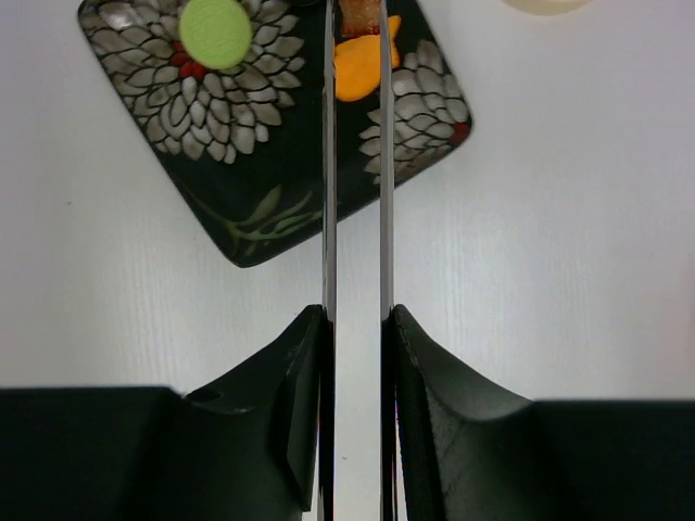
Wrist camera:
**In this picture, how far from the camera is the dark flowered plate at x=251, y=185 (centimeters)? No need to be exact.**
The camera is 29cm from the dark flowered plate at x=251, y=185.

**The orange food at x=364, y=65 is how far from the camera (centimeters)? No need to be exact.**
It's 27cm away.

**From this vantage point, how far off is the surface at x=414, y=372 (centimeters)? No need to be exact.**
Roughly 9cm from the viewpoint.

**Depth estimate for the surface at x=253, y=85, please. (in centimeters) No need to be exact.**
It's 28cm away.

